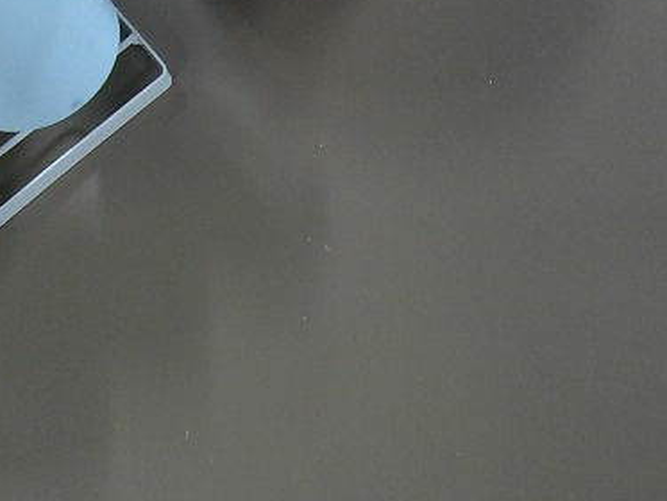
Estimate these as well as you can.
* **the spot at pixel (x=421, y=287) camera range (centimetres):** 40.5
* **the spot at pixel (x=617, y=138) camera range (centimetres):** 41.7
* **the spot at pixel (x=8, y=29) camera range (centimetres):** 29.3
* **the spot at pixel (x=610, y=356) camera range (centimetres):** 39.8
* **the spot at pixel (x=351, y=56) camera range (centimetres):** 42.7
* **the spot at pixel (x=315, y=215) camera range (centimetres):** 41.2
